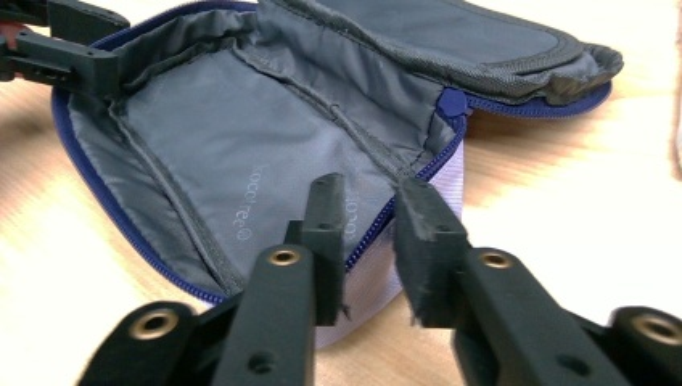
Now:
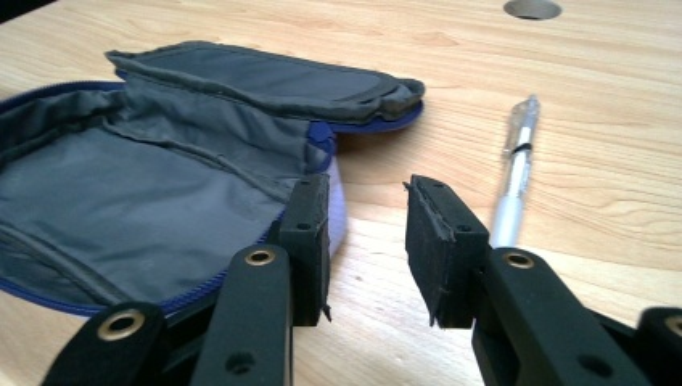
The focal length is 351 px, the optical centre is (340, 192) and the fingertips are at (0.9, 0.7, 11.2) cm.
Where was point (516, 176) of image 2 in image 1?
out of view
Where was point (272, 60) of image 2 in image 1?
out of view
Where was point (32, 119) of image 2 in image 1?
[174, 37]
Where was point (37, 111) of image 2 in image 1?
[179, 29]
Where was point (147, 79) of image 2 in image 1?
[277, 3]
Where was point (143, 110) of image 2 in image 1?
[270, 37]
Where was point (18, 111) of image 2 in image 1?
[164, 28]
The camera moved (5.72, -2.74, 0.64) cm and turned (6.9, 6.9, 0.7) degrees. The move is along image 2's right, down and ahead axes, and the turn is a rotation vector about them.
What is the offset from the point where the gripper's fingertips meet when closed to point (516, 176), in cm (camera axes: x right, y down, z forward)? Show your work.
In image 1: out of view, so can't triangulate
Estimated depth ~ 17.8 cm
Right of the camera = (x - centre x) * depth / focal length = (516 - 340) * 17.8 / 351 = 8.9 cm
Down from the camera = (y - centre y) * depth / focal length = (176 - 192) * 17.8 / 351 = -0.8 cm
From the fingertips = (right, down, depth) - fingertips = (8.9, -0.8, 17.8) - (0.9, 0.7, 11.2) = (8.0, -1.5, 6.6) cm
Between the fingers? no
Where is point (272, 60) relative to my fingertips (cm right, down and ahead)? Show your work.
In image 1: out of view, so can't triangulate
Estimated depth ~ 26.7 cm
Right of the camera = (x - centre x) * depth / focal length = (272 - 340) * 26.7 / 351 = -5.2 cm
Down from the camera = (y - centre y) * depth / focal length = (60 - 192) * 26.7 / 351 = -10.0 cm
From the fingertips = (right, down, depth) - fingertips = (-5.2, -10.0, 26.7) - (0.9, 0.7, 11.2) = (-6.1, -10.7, 15.5) cm
Between the fingers? no
